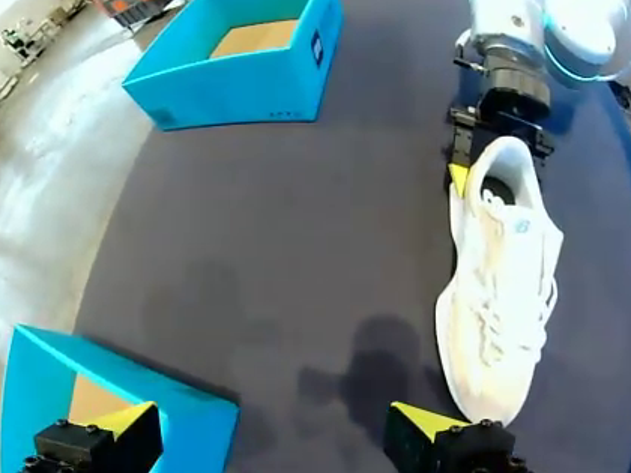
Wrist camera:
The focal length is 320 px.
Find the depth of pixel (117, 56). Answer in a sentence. The depth of pixel (117, 56) is 2692 mm.
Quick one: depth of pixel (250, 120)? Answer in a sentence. From where the picture was taken, pixel (250, 120) is about 491 mm away.
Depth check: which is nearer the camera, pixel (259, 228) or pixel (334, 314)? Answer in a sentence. Of pixel (259, 228) and pixel (334, 314), the one in front from the camera's view is pixel (334, 314).
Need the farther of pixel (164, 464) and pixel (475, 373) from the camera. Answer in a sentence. In this photo, of pixel (164, 464) and pixel (475, 373), the more distant one is pixel (475, 373).
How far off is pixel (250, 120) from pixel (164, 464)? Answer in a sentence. As the crow flies, pixel (164, 464) to pixel (250, 120) is 483 mm.
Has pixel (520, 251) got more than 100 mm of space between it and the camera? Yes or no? Yes.
